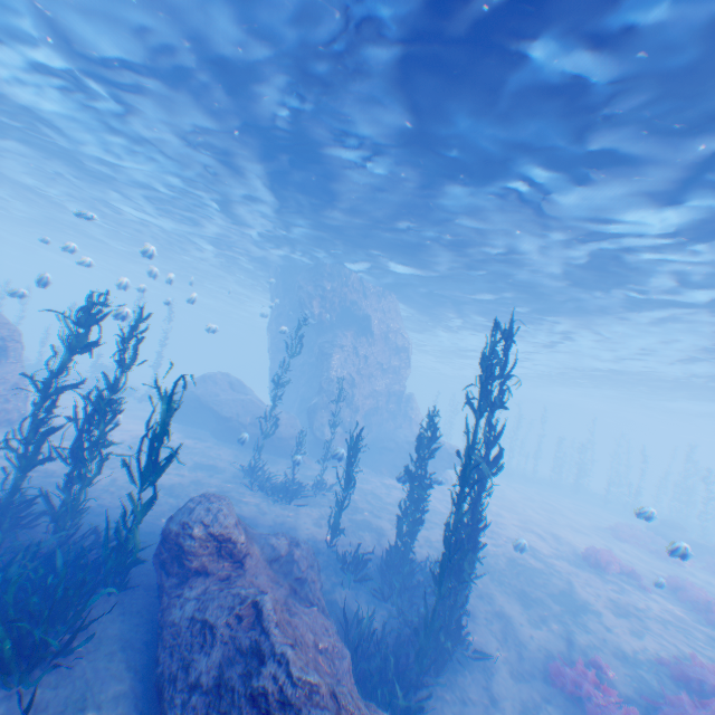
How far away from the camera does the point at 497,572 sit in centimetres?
1338

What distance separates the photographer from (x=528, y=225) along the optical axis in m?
13.7

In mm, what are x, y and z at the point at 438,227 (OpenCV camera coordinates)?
(3533, -5677, 15594)

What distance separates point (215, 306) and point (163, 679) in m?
62.3

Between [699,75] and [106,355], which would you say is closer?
[699,75]

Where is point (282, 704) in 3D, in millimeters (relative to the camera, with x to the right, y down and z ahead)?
(-1020, 4692, 4836)

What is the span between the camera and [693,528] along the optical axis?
34500mm

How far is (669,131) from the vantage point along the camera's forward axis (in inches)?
331

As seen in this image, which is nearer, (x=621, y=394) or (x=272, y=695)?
(x=272, y=695)

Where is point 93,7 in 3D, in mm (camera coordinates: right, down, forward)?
(-6738, -8932, 9117)

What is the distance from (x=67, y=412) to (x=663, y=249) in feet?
91.4

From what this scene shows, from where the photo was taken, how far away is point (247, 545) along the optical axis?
26.1 ft

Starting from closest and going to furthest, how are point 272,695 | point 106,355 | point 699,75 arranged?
point 272,695 < point 699,75 < point 106,355

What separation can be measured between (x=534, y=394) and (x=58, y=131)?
74231 mm

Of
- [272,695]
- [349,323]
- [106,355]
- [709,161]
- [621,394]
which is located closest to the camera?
[272,695]

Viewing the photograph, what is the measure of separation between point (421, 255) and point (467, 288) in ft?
15.7

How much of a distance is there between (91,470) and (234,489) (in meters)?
7.03

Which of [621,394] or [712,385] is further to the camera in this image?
[621,394]

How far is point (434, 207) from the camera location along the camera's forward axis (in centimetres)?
1413

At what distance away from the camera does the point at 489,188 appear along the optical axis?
1212 centimetres

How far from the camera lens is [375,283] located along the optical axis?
25703 mm

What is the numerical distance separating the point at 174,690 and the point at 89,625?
196 centimetres

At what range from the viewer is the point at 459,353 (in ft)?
149
